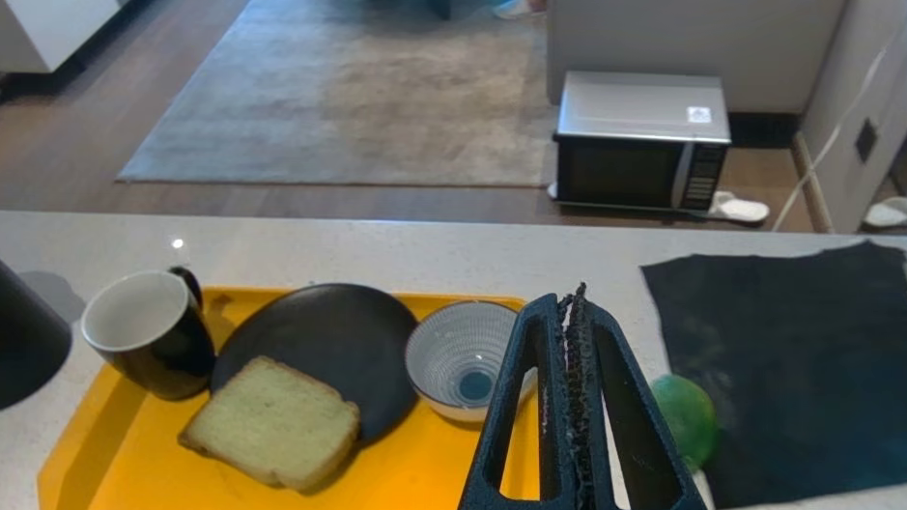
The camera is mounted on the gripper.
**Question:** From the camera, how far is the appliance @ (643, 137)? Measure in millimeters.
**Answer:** 1667

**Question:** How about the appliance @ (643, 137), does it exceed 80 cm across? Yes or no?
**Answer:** No

